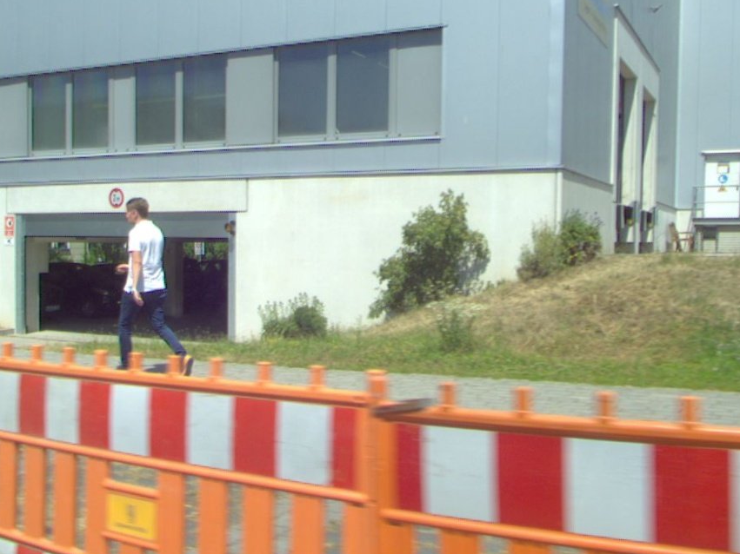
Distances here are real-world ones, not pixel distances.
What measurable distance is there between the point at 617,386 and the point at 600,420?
1622 millimetres

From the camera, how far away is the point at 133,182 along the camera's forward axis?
1731cm

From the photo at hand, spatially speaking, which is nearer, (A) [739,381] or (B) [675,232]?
(A) [739,381]

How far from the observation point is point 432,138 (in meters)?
14.7

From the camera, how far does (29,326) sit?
62.8ft

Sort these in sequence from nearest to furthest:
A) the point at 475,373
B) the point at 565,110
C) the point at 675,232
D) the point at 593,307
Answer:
the point at 475,373 → the point at 593,307 → the point at 565,110 → the point at 675,232

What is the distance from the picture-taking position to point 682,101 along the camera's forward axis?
30306 millimetres

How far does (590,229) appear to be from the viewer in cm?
1370

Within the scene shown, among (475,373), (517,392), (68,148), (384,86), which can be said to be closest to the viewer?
(517,392)

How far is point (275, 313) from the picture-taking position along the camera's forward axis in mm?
15537

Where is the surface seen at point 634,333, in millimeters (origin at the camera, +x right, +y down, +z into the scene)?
(3222, 674, 10828)

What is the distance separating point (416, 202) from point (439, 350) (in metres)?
5.00

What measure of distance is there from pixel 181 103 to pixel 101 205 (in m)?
2.78

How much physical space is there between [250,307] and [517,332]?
6.53 m

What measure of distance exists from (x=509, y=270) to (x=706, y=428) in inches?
304

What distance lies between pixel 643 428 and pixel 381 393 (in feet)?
8.07

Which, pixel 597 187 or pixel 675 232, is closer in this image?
pixel 597 187

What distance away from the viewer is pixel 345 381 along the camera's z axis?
29.2ft

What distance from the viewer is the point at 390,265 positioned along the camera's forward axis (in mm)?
14290

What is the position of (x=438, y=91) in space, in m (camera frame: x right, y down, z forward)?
(1.15, -3.05, 14.73)

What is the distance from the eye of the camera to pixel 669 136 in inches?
1090

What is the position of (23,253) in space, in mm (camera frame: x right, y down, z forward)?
(-7879, -524, 18737)

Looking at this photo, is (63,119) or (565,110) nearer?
(565,110)
